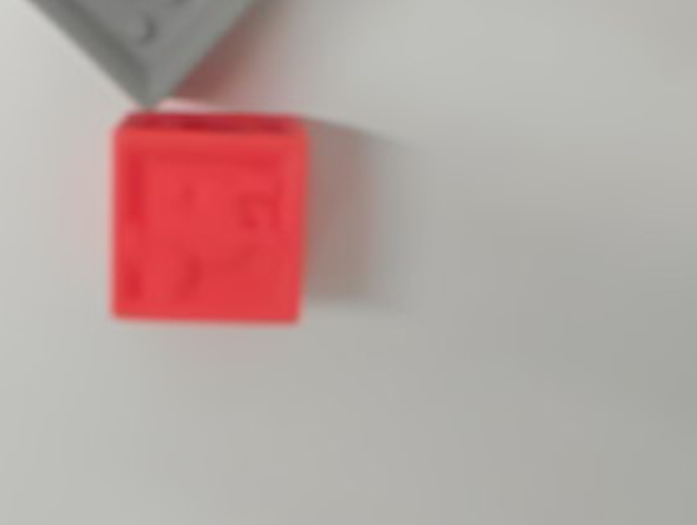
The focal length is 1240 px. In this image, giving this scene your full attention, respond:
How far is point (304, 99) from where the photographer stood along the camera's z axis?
396 mm

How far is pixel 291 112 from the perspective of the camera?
0.40 m

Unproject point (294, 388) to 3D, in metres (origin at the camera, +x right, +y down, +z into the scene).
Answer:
(-0.018, 0.042, 0.415)

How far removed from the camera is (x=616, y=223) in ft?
1.36

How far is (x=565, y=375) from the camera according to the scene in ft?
1.39

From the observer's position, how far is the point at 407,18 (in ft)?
1.29

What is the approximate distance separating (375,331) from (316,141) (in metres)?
0.07

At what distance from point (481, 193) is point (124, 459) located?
14.8 cm

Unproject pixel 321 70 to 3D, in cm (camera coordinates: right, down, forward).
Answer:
(-0.9, -5.9, 39.4)

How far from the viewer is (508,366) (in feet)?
1.38

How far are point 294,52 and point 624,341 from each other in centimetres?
14.4

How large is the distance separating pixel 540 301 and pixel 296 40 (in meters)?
0.12

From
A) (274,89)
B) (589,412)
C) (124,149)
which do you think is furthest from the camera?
(589,412)

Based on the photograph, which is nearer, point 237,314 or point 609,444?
point 237,314

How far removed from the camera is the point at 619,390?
0.42m

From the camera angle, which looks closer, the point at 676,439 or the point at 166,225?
the point at 166,225

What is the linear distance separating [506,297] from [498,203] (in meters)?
0.03

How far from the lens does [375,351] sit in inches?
16.34

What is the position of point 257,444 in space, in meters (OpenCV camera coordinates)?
(-0.031, 0.062, 0.418)

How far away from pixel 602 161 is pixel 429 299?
0.226 feet

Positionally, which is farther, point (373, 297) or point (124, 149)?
point (373, 297)

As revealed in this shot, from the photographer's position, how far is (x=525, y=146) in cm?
40.5

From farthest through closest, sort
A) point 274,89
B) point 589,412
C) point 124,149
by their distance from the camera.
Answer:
point 589,412 → point 274,89 → point 124,149
